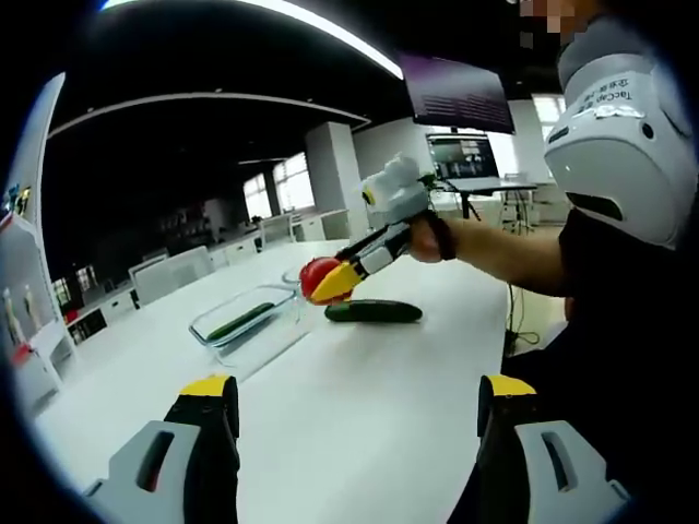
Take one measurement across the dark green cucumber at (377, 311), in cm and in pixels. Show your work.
Actual size: about 15.4 cm
Edges: (324, 311), (421, 311)
Apparent size = 421 - 324 = 97 px
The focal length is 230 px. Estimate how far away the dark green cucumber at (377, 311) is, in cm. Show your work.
Depth = focal length * actual size / apparent size = 230 * 15.4 / 97 = 36.5 cm
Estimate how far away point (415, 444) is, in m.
0.14
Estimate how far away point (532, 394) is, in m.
0.06
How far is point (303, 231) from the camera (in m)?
3.10
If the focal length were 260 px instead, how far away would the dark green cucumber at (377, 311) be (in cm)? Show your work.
Depth = focal length * actual size / apparent size = 260 * 15.4 / 97 = 41.3 cm
